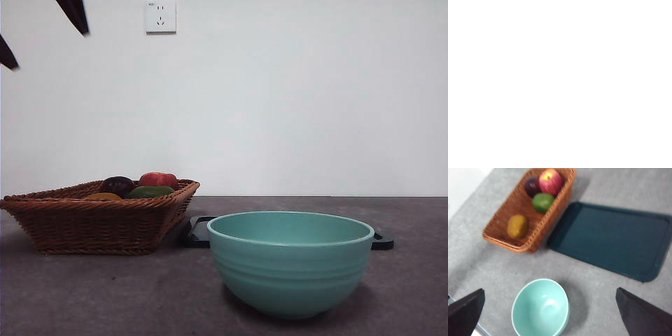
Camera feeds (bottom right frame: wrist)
Tell me the up/down offset of the bowl near (540,311) relative to the end effector's line of sight in the wrist image. (in cm) Answer: Down by 19.4 cm.
How far is the dark teal plate near (610,239) displaced sideways from the gripper fingers, in cm? Answer: Right by 13.9 cm.
How far does the arm still need to advance before the fingertips are even with the bowl near (540,311), in cm? Answer: 21.4 cm.
How far should the end effector advance along its axis to be level with the dark teal plate near (610,239), in cm? Answer: 28.9 cm.
L/R offset to the bowl near (540,311) from the tips, in cm? Answer: Left by 2.3 cm.
